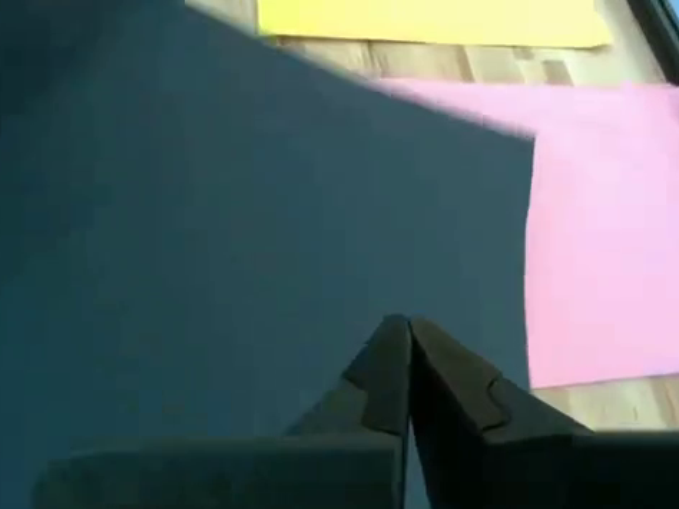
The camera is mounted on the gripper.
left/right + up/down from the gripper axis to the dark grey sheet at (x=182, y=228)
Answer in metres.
Left by 0.119 m; down by 0.024 m

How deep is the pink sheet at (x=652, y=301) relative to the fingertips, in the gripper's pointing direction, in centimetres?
About 18.3 cm

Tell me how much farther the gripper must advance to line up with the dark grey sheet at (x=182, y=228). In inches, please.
About 6.6 in

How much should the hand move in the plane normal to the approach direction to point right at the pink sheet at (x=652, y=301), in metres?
Right by 0.179 m; down by 0.079 m

